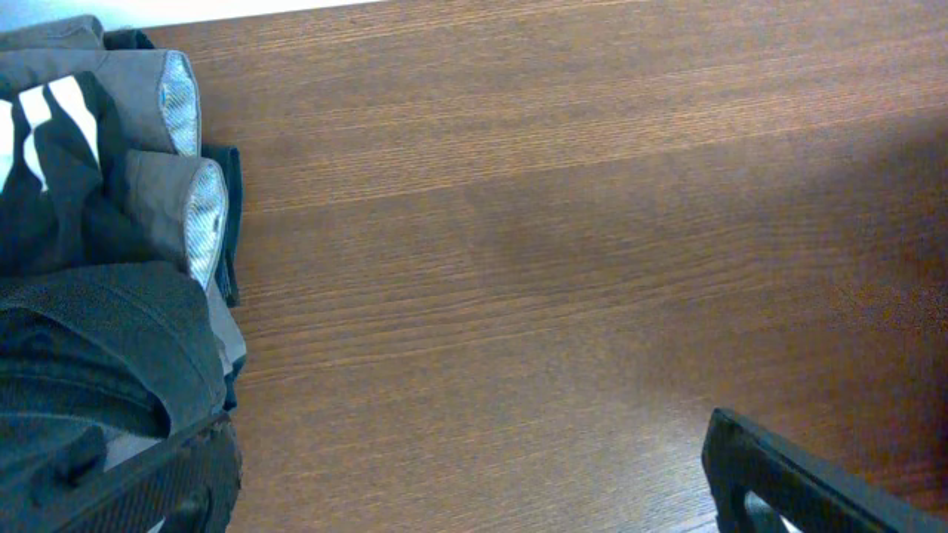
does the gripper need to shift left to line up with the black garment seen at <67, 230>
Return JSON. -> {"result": true}
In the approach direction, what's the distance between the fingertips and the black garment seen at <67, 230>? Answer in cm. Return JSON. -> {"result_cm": 12.5}
